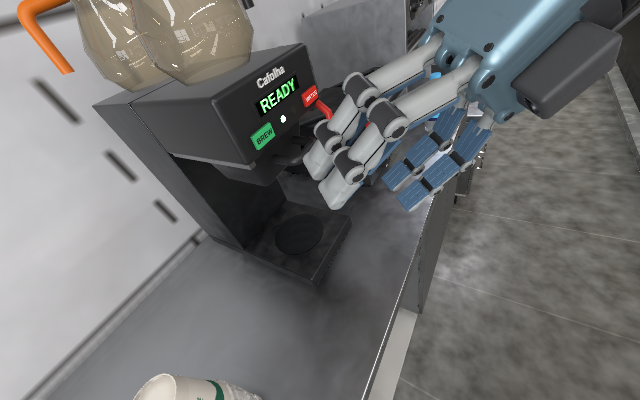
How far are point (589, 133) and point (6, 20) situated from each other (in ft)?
10.576

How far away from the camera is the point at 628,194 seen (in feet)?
5.089

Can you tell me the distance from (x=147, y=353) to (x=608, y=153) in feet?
9.683

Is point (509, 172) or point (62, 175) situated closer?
point (62, 175)

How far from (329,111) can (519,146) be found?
2.433 meters

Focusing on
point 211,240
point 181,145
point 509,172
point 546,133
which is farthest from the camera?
point 546,133

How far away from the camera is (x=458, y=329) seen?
1.265 meters

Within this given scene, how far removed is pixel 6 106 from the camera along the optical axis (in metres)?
0.443

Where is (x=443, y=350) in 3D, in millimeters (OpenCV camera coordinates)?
(622, 758, 1218)

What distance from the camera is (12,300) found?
493 millimetres

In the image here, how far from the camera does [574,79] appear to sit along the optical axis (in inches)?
4.55

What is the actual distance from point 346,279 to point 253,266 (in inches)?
10.56

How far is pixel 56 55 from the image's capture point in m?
0.371

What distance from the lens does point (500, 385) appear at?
3.527ft

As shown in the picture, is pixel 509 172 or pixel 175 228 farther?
pixel 509 172

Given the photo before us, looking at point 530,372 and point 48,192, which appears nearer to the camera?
point 48,192

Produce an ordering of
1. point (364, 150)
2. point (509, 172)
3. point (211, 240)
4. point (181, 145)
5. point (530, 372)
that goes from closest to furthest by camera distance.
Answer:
point (364, 150) → point (181, 145) → point (211, 240) → point (530, 372) → point (509, 172)

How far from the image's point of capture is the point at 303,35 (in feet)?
3.439

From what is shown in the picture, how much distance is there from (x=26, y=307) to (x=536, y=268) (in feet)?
6.743

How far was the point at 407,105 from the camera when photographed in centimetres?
12.5

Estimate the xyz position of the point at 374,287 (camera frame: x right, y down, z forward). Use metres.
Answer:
(0.122, 0.197, 0.543)

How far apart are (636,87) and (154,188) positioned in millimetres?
3629

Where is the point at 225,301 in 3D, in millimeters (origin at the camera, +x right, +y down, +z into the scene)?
(-241, 259, 617)
